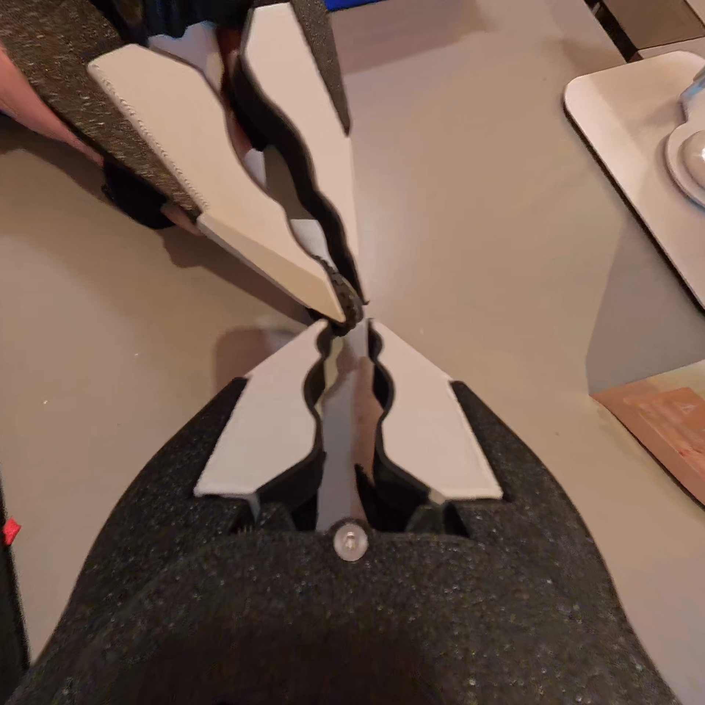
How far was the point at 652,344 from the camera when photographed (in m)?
0.196

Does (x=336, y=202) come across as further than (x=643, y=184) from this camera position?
No

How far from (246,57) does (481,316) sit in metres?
0.164

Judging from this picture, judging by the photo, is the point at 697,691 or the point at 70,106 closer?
the point at 70,106

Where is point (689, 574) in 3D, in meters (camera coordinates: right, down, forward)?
(0.188, 0.124, 0.165)

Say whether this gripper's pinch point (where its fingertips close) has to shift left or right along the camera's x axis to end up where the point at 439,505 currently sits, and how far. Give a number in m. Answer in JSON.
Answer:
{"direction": "right", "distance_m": 0.018}

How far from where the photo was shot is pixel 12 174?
6.78 inches

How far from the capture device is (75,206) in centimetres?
17.2

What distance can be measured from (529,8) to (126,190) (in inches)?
14.58

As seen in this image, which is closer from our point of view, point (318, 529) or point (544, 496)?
point (544, 496)

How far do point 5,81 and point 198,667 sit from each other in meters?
0.163

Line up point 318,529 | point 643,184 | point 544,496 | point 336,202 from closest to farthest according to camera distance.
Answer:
point 544,496 → point 336,202 → point 318,529 → point 643,184

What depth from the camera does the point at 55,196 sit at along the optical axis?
17.2cm

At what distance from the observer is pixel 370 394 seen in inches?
6.64

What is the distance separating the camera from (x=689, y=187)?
220 millimetres

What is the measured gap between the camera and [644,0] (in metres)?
0.279

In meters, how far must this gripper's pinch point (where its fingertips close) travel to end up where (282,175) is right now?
0.115

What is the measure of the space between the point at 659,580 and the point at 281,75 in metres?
0.297

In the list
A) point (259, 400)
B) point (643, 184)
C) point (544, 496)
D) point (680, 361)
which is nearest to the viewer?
point (544, 496)

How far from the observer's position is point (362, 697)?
3.7 centimetres

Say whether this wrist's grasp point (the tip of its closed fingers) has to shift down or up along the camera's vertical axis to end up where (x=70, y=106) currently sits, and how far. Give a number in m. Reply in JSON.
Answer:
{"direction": "up", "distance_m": 0.047}

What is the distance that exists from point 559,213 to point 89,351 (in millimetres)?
309

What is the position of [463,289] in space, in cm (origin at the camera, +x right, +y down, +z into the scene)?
(7.2, -4.1, 19.1)

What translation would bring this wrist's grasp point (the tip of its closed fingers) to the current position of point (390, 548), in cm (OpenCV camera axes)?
(0.6, 4.8, -10.2)

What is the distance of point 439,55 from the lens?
23.4 cm

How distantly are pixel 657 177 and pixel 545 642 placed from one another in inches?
12.82

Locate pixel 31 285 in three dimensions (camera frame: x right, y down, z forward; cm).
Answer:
(-17.4, -3.6, 16.0)
